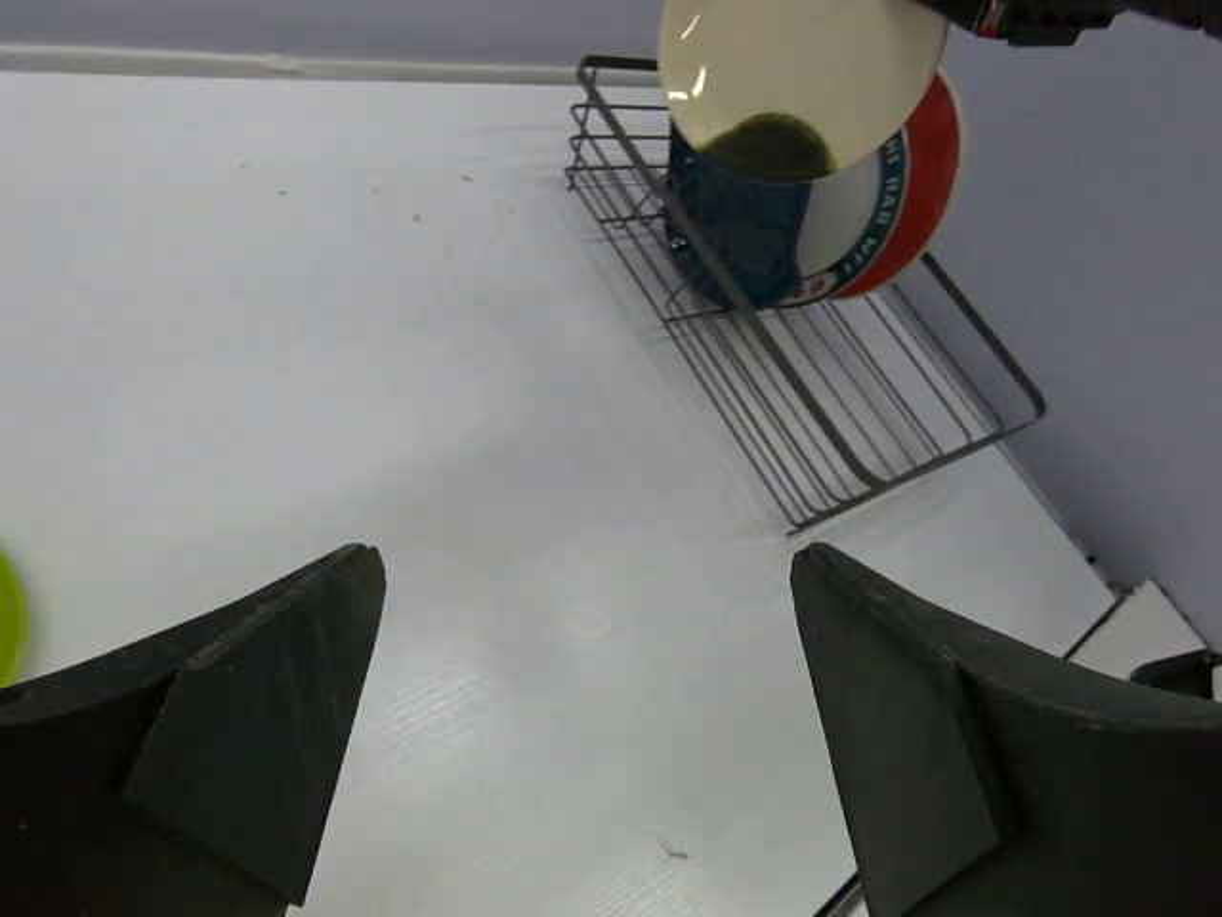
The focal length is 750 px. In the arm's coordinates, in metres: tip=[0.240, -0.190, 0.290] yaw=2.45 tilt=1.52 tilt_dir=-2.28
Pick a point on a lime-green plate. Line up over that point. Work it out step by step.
Lime-green plate: pixel (14, 619)
Where the gripper would land: (358, 817)
Gap right in the image ≈ -0.164 m
Gap up in the image ≈ 0.064 m
Image right, in the arm's axes = (cos(yaw), sin(yaw)) = (cos(2.45), sin(2.45)) = (-0.770, 0.638)
Image up, in the arm's axes = (-sin(yaw), cos(yaw)) = (-0.638, -0.770)
Move = gap right * image right + gap up * image up = -0.164 * (-0.770, 0.638) + 0.064 * (-0.638, -0.770) = (0.085, -0.154) m
New position = tip + move = (0.240, -0.190) + (0.085, -0.154) = (0.325, -0.344) m
Length of the move = sqrt(0.085^2 + (-0.154)^2) = 0.176 m
Already lined up (within 0.02 m)? 0.176 >= 0.02, so no
